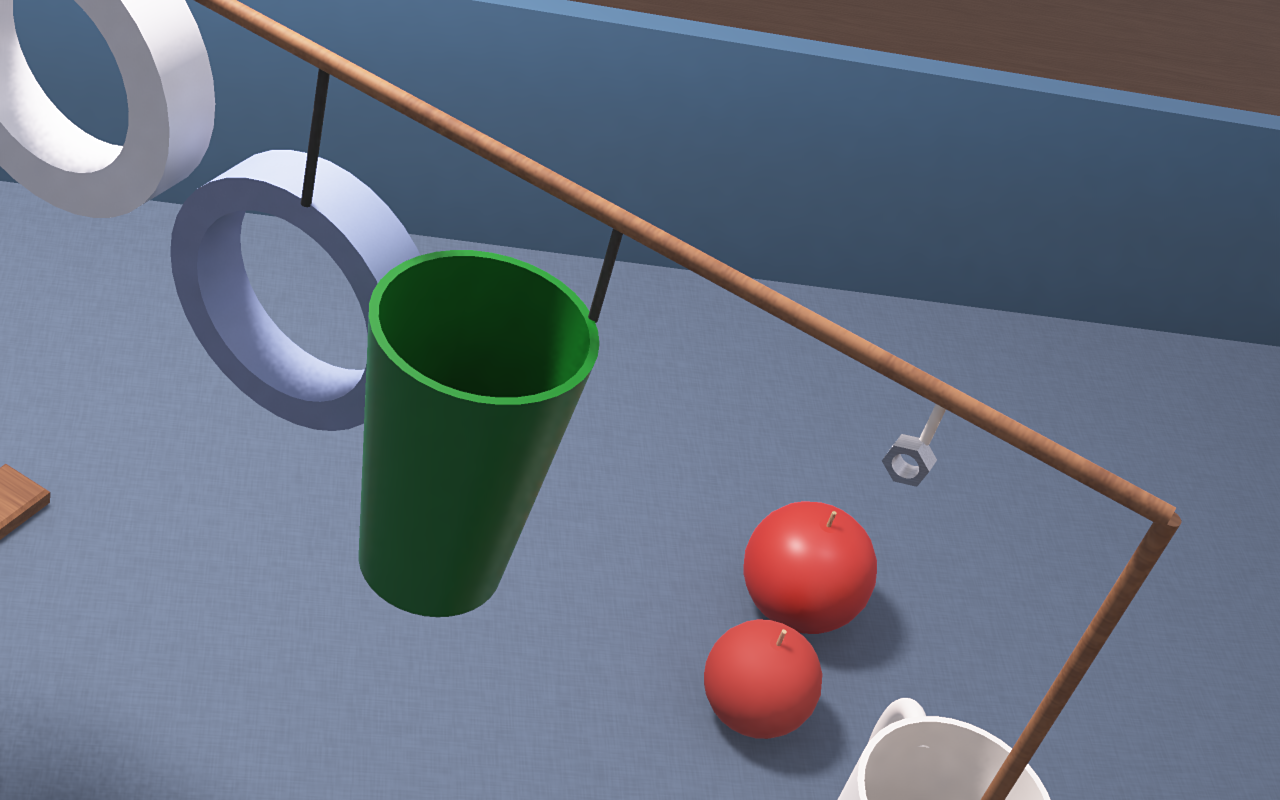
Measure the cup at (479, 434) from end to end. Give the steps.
Physical size ≈ 12.2 cm
Edges: (472, 609), (487, 252)
Size in the image = √((487 − 472)² + (609 − 252)²) = 357 px
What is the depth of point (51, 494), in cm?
92.1
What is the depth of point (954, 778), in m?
0.821
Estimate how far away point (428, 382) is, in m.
0.517
